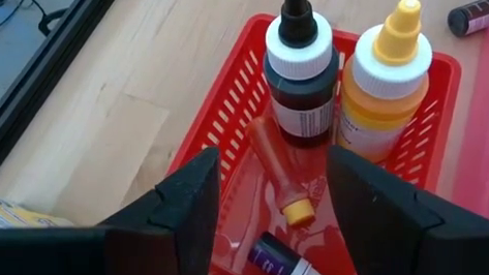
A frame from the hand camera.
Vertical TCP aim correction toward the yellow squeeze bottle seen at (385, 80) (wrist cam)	Up.
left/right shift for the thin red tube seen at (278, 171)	Right by 0.011 m.
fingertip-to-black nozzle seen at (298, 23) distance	0.049 m.
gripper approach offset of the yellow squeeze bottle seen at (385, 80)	0.017 m.
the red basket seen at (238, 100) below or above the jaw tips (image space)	Above.
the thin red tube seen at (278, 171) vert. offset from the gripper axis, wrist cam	Down by 0.049 m.
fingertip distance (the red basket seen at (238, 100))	0.091 m.
